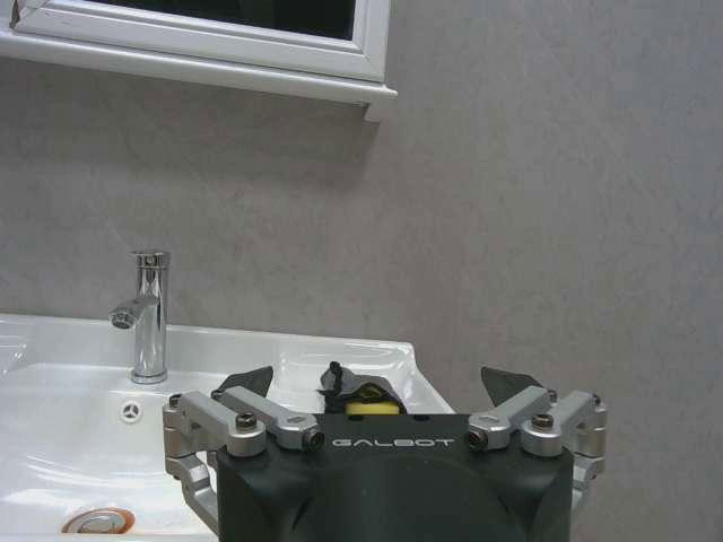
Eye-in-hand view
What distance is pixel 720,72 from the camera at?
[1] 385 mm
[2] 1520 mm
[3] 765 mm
[3]
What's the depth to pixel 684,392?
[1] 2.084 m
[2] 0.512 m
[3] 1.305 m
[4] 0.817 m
[4]
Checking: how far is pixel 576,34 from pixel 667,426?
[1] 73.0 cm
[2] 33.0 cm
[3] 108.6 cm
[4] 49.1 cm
[1]
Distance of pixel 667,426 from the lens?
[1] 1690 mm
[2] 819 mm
[2]
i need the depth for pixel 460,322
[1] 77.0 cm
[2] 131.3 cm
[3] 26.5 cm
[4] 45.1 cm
[1]
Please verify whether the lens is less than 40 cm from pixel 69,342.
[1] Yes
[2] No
[2]
